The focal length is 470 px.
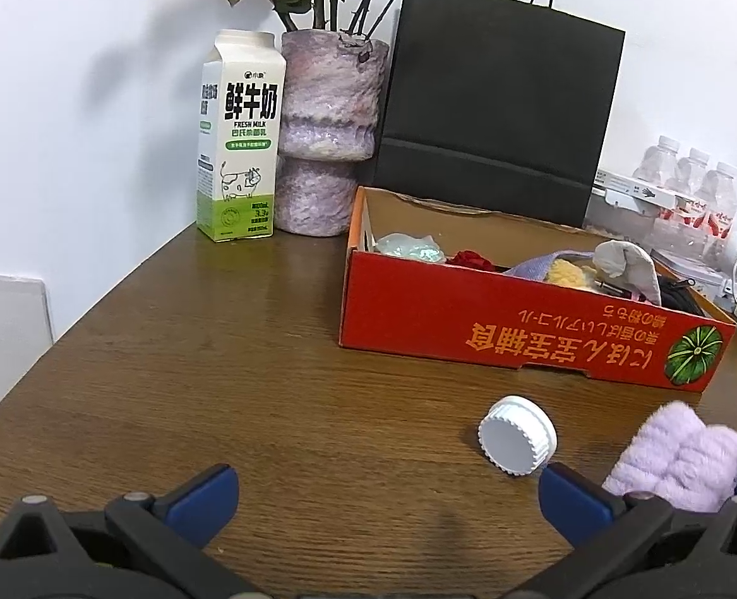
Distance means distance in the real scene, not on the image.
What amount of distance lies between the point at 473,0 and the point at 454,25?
0.129ft

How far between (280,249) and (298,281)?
8.8cm

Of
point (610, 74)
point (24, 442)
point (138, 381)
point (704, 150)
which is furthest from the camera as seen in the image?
point (704, 150)

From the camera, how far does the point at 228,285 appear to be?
39.5cm

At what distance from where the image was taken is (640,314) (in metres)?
0.300

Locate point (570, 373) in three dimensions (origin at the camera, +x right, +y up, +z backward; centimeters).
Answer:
(15.4, -5.4, -33.2)

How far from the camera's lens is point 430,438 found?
0.247 metres

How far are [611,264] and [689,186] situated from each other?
38.0cm

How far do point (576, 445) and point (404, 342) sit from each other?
132mm

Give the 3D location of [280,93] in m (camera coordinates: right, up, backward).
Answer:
(-0.093, 0.220, -0.460)

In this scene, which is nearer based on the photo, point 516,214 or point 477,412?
point 477,412

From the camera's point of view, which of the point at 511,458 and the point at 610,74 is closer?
the point at 511,458

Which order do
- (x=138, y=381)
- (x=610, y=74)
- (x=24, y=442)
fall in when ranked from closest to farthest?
1. (x=24, y=442)
2. (x=138, y=381)
3. (x=610, y=74)

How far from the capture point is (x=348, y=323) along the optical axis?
311mm

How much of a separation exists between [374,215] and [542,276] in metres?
0.201

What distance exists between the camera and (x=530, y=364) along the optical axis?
0.324 meters

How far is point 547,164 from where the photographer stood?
49.8 centimetres

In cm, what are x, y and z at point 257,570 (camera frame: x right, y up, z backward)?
(-4.4, -10.3, -15.7)

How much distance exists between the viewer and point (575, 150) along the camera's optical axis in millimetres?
484

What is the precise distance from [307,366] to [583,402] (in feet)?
0.627

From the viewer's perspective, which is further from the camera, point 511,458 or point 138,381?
point 138,381

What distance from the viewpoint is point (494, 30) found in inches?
17.68

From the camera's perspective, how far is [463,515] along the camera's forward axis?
0.646 ft
